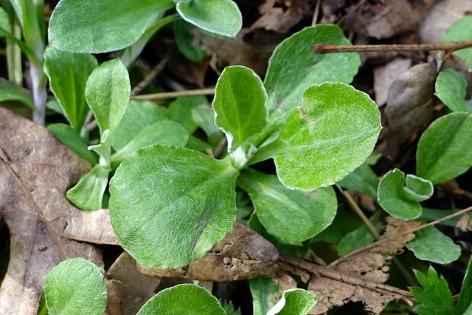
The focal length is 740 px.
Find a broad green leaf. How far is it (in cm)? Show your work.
Position in the image: (172, 204)
Opposite edges: (113, 228), (238, 173)
Apparent size = √((238 − 113)² + (228 − 173)²) = 137 px
True size ≈ 3.8 cm
Depth = focal length × true size / apparent size = 740 × 3.8 / 137 = 20.5 cm
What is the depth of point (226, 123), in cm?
22.5
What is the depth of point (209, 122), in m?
0.263
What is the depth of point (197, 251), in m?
0.204
